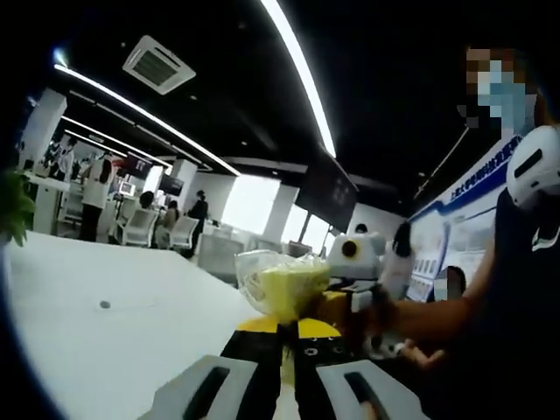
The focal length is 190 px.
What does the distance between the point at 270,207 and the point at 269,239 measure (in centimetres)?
85.4

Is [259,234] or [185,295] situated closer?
[185,295]

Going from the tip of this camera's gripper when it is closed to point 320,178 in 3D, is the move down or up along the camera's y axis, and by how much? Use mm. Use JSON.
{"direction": "up", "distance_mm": 299}

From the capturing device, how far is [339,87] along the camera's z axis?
1.60 meters

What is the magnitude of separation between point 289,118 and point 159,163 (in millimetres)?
5452

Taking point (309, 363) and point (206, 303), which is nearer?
point (309, 363)

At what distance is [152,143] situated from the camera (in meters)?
4.20

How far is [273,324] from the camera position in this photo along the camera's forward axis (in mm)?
92

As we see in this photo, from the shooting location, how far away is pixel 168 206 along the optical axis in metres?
2.80

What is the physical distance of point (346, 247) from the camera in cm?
24.7

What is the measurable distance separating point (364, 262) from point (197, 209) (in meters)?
3.42

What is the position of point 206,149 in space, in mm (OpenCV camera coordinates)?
(-2021, -1905, 3946)

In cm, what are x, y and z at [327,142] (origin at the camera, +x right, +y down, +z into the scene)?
(51.8, -114.1, 228.2)

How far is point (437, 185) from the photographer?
2.23 m

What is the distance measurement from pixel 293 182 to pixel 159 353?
4890 millimetres

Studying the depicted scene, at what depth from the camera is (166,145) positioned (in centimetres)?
422.9

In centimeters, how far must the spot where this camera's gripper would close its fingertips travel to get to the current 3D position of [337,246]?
14.9

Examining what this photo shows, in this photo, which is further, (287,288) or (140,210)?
(140,210)

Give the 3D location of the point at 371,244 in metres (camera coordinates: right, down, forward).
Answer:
(0.111, 0.024, 0.232)

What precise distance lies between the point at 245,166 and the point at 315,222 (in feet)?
8.61

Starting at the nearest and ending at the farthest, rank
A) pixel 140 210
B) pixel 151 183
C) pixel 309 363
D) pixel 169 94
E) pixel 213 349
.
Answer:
pixel 309 363, pixel 213 349, pixel 140 210, pixel 169 94, pixel 151 183

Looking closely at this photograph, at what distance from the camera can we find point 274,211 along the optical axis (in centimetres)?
496.9

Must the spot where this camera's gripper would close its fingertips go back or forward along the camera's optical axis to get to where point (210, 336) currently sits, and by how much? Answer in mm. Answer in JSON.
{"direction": "forward", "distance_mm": 328}

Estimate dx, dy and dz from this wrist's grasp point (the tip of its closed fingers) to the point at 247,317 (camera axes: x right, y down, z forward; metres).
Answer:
(-0.165, 0.310, 0.541)

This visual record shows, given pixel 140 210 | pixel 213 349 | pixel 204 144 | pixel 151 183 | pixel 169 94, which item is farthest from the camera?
pixel 151 183

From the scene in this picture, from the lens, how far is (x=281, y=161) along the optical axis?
4159 mm

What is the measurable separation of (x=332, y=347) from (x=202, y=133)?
14.466ft
